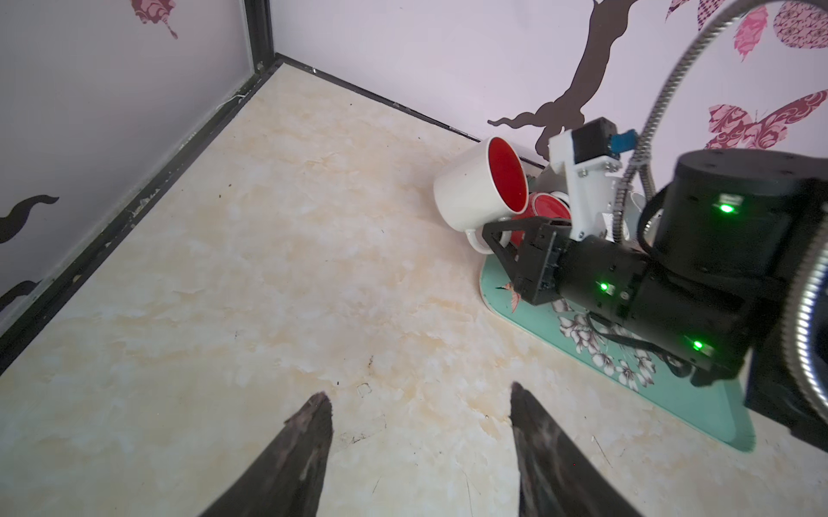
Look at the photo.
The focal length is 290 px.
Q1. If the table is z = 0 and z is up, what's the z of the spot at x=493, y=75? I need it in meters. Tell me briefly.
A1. Its height is 0.094 metres.

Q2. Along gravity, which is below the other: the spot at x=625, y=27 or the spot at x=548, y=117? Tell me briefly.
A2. The spot at x=548, y=117 is lower.

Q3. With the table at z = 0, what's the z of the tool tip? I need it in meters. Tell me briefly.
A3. The drop is 0.234 metres.

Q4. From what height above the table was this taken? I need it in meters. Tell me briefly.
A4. It's 0.337 metres up.

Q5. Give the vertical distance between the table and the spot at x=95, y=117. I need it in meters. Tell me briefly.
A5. It's 0.057 metres up.

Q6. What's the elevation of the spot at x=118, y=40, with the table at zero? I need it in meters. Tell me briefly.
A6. It's 0.106 metres up.

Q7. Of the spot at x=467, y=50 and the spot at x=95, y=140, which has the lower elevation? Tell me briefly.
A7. It's the spot at x=95, y=140.

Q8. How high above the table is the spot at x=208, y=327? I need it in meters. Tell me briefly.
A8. Its height is 0.000 metres.

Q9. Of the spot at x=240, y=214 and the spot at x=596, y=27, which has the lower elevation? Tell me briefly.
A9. The spot at x=240, y=214 is lower.

